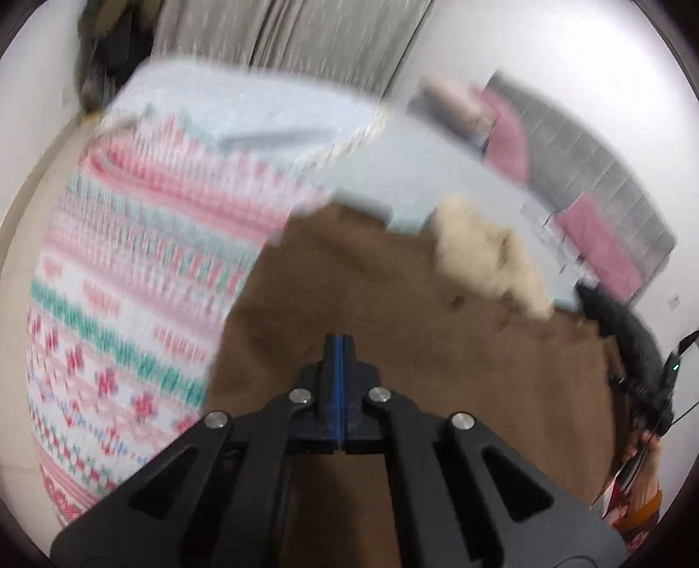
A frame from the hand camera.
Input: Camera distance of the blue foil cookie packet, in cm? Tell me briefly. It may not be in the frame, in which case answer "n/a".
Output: n/a
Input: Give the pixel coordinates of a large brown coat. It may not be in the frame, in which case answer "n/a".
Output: (437, 349)
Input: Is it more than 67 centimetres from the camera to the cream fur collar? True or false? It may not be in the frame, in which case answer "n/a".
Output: false
